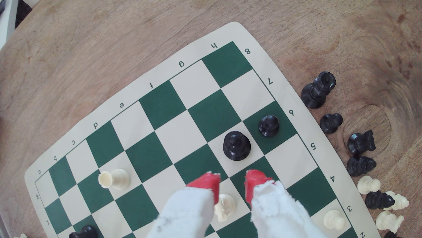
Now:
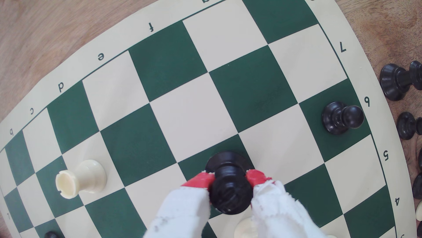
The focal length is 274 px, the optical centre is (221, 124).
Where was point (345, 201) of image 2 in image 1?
[285, 180]
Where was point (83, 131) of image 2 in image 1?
[113, 152]
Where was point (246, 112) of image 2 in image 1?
[210, 130]
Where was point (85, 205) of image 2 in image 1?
[115, 200]
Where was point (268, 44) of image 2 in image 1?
[220, 88]
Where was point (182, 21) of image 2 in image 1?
[169, 80]
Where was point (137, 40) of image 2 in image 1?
[144, 94]
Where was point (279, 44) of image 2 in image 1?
[228, 87]
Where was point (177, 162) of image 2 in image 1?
[173, 164]
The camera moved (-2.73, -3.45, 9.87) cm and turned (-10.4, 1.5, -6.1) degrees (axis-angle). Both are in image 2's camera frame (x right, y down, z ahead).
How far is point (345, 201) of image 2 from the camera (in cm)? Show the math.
Match in image 1: (285, 180)
Lens distortion: too large to triangulate
Estimated depth ~ 14.3 cm
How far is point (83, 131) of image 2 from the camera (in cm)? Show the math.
Match in image 1: (113, 152)
Lens distortion: too large to triangulate
Estimated depth ~ 15.1 cm
